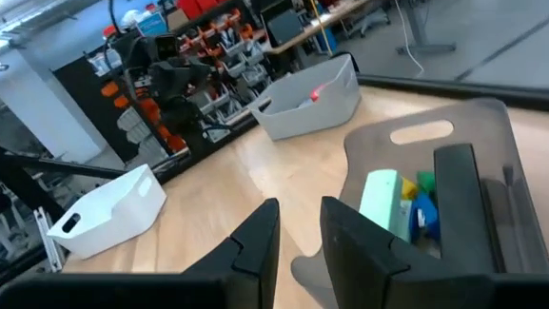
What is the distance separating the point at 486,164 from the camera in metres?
0.257

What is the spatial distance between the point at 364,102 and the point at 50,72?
200.47 inches

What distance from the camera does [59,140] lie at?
4.605 meters

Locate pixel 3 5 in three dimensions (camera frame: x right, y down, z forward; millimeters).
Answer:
(-3083, -1698, 3433)

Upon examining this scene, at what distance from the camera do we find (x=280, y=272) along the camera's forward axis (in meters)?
0.322

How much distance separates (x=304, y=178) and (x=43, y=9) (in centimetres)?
496.9

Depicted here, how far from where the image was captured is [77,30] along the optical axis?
4.201 meters

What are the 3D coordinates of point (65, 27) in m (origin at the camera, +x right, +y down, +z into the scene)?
(-2.873, -1.749, 4.148)

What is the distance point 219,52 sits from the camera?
2.281m

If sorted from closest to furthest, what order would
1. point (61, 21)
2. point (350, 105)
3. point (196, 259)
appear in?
point (196, 259) < point (350, 105) < point (61, 21)

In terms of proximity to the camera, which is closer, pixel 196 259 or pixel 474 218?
pixel 474 218

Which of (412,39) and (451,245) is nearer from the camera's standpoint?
(451,245)

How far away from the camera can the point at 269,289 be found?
2.91 inches

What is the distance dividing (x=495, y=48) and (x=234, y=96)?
79.18 inches

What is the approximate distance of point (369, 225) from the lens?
0.081 m

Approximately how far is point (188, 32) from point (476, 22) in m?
2.680

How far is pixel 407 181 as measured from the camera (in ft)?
1.035
